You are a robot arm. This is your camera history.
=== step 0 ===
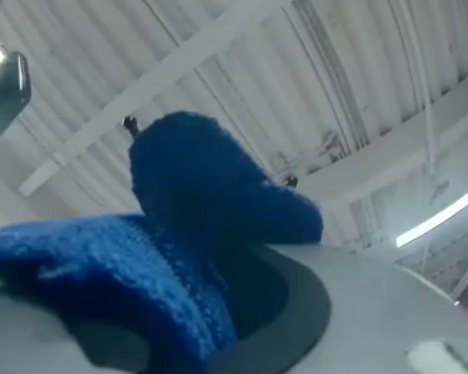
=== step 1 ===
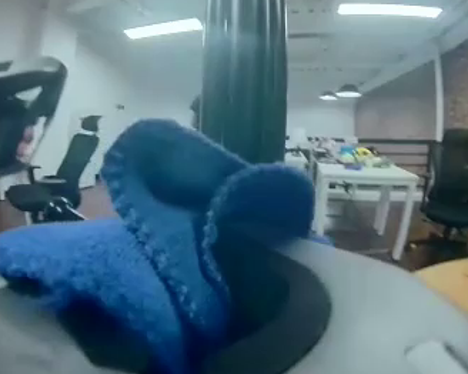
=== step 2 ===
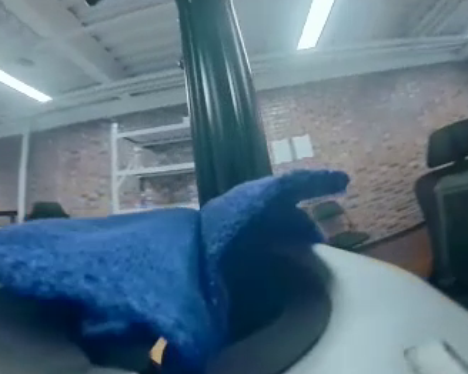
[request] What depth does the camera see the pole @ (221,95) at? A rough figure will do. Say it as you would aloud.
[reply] Twelve centimetres.
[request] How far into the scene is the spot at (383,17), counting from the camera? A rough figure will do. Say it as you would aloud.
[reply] Two hundred nineteen centimetres.
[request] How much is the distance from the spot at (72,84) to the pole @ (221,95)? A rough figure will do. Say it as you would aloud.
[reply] Three hundred seventy-seven centimetres.
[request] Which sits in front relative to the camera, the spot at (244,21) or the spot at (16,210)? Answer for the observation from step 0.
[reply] The spot at (244,21).
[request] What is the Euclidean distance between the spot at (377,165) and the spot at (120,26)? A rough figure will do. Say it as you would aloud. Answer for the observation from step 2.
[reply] Three hundred seventy-seven centimetres.
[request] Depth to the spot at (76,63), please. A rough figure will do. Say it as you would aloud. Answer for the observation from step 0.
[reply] One hundred thirty-two centimetres.
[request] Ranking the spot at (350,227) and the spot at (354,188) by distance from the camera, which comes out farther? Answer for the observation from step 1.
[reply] The spot at (354,188).
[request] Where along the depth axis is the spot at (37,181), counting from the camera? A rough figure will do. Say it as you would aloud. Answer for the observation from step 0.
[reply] One hundred ninety-one centimetres.
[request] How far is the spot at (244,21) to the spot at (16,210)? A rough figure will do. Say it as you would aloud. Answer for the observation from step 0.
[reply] Three hundred thirty-eight centimetres.
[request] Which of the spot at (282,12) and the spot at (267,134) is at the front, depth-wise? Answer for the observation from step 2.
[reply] The spot at (282,12).
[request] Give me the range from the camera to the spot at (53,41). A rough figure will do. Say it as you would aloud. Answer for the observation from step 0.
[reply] One hundred sixteen centimetres.
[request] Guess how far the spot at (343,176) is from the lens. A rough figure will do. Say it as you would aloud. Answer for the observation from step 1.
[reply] One hundred seventy-nine centimetres.
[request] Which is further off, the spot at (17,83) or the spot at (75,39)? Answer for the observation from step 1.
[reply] The spot at (75,39).
